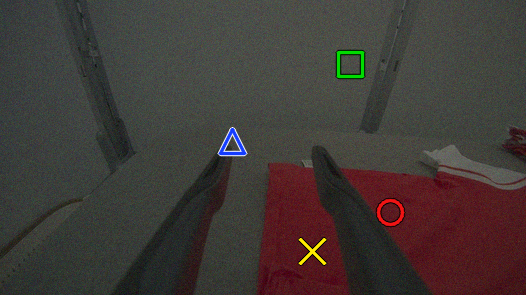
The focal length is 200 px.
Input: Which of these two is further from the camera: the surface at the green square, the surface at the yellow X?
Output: The surface at the green square
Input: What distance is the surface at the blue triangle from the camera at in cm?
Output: 40.0 centimetres
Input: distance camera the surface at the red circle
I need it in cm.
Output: 24.7 centimetres
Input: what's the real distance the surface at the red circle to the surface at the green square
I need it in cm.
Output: 54.9 centimetres
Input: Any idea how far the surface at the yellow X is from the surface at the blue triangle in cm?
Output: 25.1 centimetres
